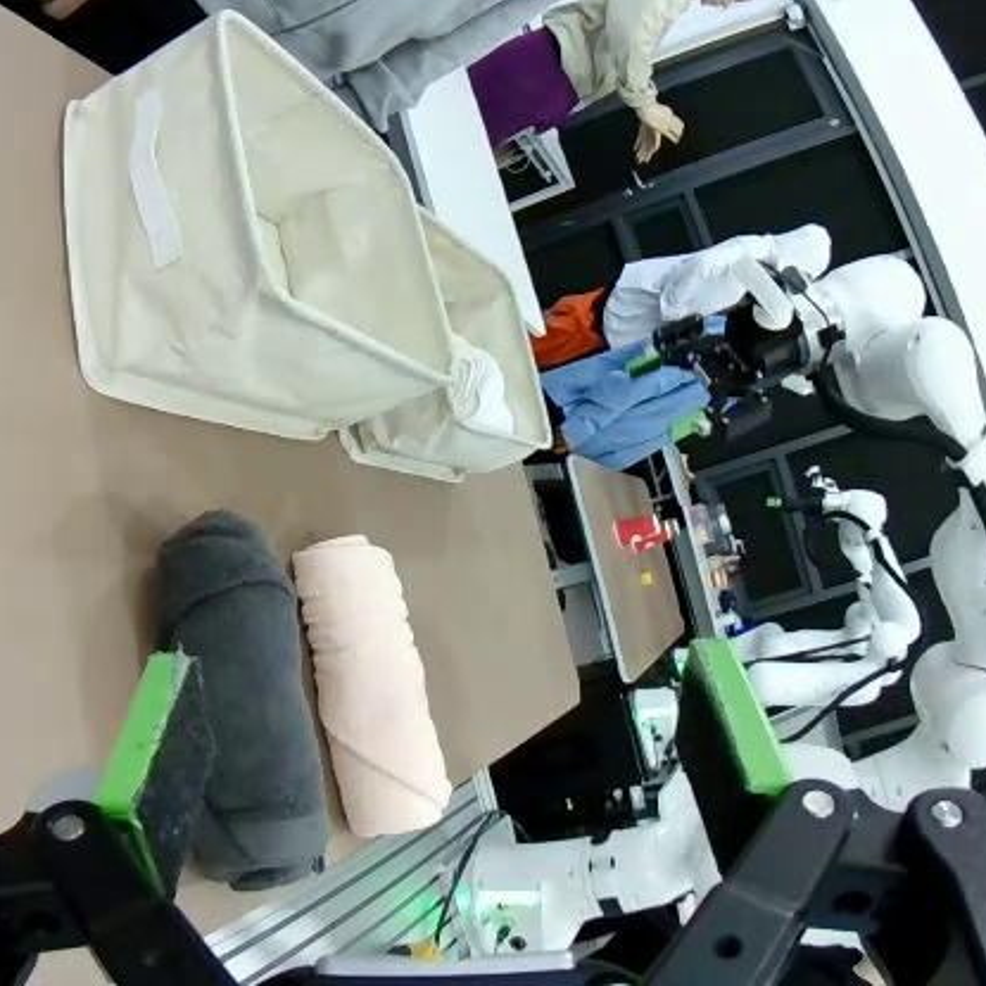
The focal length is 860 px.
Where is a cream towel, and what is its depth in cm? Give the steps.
Location: (371, 683)
Edge pixels: (338, 538), (402, 832)
Size in pixels = sqrt((402 - 338)^2 + (832 - 538)^2) = 301 px
Real size ≈ 21.2 cm
Depth = focal length * real size / size in pixels = 860 * 21.2 / 301 = 60.6 cm
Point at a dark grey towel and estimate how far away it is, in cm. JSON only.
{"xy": [236, 702], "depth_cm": 42.7}
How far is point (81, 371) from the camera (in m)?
0.480
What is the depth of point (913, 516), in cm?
374.4
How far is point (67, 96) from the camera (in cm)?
53.4
